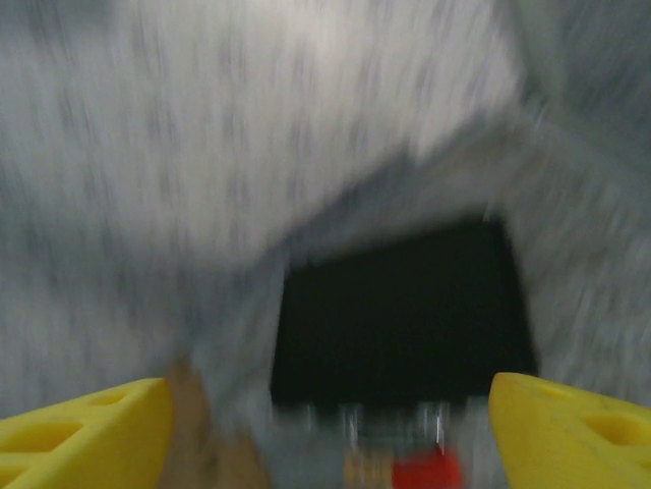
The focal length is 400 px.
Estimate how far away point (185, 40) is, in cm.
42.1
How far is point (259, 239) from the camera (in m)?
0.63
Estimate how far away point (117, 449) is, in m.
0.07
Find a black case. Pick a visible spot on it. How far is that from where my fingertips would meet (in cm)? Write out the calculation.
Where the fingertips would meet: pixel (331, 395), depth ≈ 9.3 cm
Black case: pixel (402, 310), depth ≈ 42.8 cm
Ahead = object depth − fingertip depth = 42.8 − 9.3 = 33.5 cm
Right of the fingertips ≈ 8.0 cm
Down from the fingertips ≈ 3.5 cm
Distance = √(ahead² + right² + down²) = √(33.5² + 8.0² + 3.5²) = 34.6 cm
